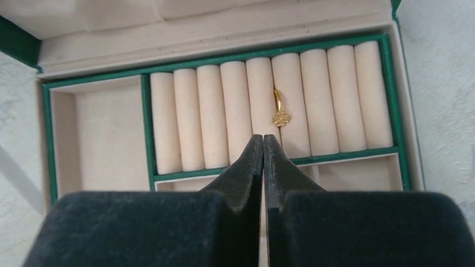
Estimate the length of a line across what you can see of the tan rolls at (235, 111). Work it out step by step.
Real size ≈ 1.5 cm
Edge pixels: (225, 113), (249, 110)
Size in the image = √((249 − 225)² + (113 − 110)²) = 24 px
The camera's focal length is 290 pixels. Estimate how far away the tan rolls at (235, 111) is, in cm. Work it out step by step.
Distance from the camera = focal length × real size / size in the image = 290 × 1.5 / 24 = 18.1 cm
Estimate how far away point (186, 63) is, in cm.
17.7
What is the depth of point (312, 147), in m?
0.171
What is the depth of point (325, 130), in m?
0.170
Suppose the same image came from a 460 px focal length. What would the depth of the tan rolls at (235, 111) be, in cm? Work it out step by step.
Distance from the camera = focal length × real size / size in the image = 460 × 1.5 / 24 = 28.8 cm
